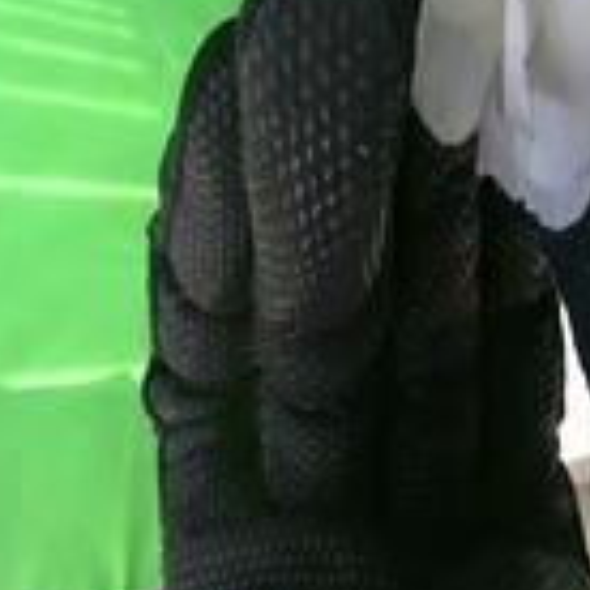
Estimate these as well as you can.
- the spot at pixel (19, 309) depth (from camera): 107.4 cm.
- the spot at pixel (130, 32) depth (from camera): 103.5 cm.
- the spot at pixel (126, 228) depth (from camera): 112.3 cm.
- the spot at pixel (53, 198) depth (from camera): 105.4 cm.
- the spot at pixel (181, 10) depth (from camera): 105.7 cm.
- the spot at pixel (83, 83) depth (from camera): 102.8 cm.
